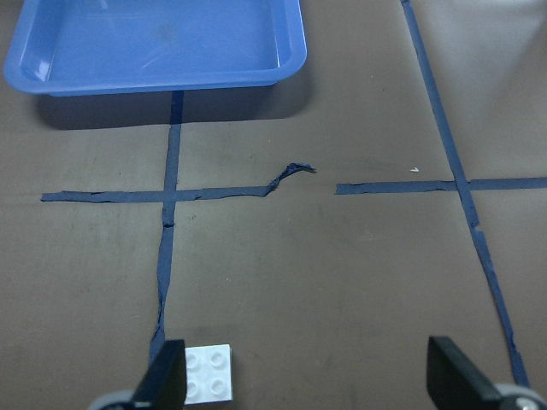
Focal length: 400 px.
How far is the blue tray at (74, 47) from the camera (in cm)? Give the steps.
True span ~ 26.3 cm
Opposite edges: (10, 47), (305, 47)
Span in pixels = 305 - 10 = 295 px
Distance = focal length * true span / span in pixels = 400 * 26.3 / 295 = 35.7 cm
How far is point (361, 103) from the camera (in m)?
0.363
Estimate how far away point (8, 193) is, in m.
0.317
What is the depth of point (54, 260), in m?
0.293
